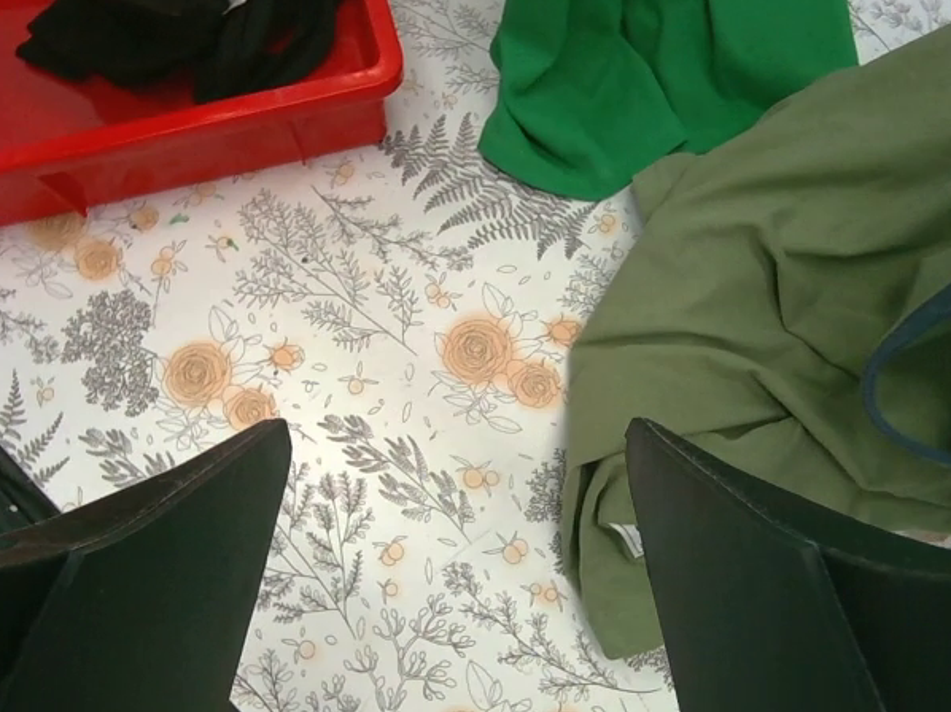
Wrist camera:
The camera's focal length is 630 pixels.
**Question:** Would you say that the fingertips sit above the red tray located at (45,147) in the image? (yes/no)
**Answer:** No.

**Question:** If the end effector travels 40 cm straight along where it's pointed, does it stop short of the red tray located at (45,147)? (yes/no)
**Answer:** no

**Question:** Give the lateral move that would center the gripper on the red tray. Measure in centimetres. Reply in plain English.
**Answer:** Roughly 22.5 cm to the left.

